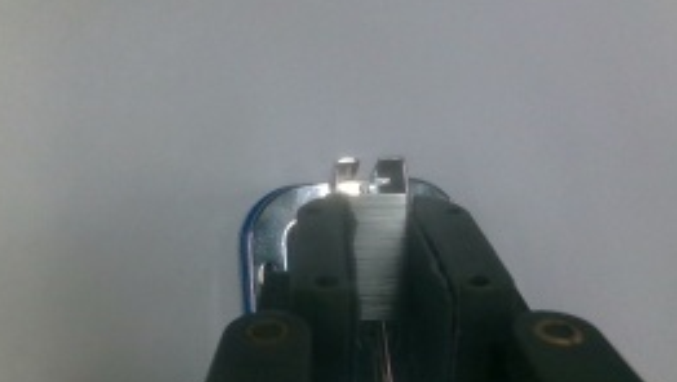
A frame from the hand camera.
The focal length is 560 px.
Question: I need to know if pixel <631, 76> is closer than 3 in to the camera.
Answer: No.

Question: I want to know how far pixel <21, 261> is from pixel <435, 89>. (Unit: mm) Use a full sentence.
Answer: Taking depth into account, pixel <21, 261> and pixel <435, 89> are 123 mm apart.

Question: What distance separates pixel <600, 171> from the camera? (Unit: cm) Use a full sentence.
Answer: The depth of pixel <600, 171> is 16.3 cm.

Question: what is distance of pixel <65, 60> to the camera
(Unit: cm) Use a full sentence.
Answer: Pixel <65, 60> is at a depth of 16.2 cm.

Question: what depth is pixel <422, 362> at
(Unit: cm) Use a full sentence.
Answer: Measured from the camera, pixel <422, 362> is 8.4 cm away.

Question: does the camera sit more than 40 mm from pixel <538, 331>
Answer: Yes.

